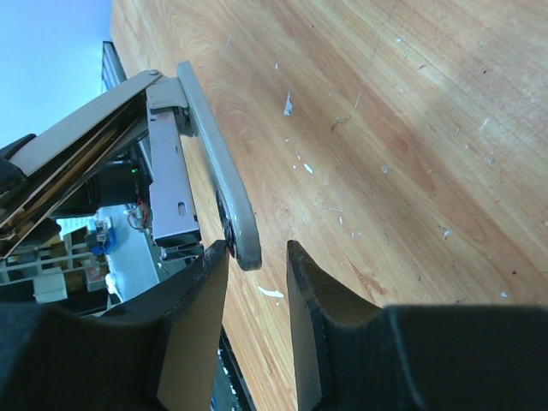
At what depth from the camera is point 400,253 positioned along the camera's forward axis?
156 mm

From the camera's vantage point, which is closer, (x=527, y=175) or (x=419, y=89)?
(x=527, y=175)

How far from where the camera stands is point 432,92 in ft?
0.438

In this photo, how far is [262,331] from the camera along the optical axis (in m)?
0.274

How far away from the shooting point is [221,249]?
0.425 feet

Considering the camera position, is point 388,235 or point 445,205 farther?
point 388,235

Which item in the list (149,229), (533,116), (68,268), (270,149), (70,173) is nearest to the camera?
(533,116)

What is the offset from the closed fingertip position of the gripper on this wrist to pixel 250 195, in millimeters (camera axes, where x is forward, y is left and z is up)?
(113, 10, 26)

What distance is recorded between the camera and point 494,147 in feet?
0.388

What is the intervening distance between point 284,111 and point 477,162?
0.396ft

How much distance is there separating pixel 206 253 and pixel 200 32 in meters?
0.246

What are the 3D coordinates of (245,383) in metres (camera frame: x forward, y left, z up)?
(0.337, 0.027, -0.183)

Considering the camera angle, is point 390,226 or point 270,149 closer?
point 390,226

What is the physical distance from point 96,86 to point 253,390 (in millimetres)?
669

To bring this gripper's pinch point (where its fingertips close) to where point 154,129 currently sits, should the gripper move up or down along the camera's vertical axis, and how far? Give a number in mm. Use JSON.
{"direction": "up", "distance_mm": 56}

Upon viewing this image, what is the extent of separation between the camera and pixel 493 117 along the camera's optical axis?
117mm

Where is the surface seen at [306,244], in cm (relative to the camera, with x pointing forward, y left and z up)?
(21.3, -2.2, -2.6)

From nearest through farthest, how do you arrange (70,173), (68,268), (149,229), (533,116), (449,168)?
(533,116), (449,168), (70,173), (149,229), (68,268)

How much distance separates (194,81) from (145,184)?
0.329 meters

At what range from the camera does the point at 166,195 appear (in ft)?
0.444

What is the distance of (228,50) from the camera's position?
0.854ft

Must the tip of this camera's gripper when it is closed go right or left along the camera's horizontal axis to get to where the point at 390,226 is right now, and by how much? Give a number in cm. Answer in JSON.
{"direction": "right", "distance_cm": 6.3}

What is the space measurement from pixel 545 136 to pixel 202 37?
0.271 m

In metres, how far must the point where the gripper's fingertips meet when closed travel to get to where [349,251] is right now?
0.060

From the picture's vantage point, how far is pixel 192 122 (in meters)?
0.179

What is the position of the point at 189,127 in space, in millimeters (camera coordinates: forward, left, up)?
(187, 46, 43)

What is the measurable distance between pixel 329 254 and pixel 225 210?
0.091 m
